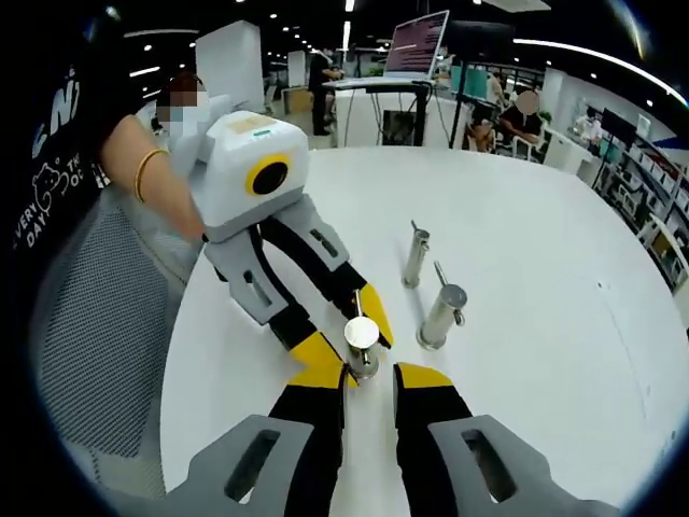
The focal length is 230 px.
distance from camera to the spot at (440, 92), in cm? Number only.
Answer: 149.9
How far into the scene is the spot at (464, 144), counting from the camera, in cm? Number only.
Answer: 183.1
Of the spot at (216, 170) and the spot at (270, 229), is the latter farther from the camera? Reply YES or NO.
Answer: YES
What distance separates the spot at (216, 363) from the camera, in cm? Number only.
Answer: 16.2
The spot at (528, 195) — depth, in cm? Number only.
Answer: 37.6
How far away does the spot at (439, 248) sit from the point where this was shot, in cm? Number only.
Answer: 26.0
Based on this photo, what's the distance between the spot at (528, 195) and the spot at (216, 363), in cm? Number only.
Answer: 58.5
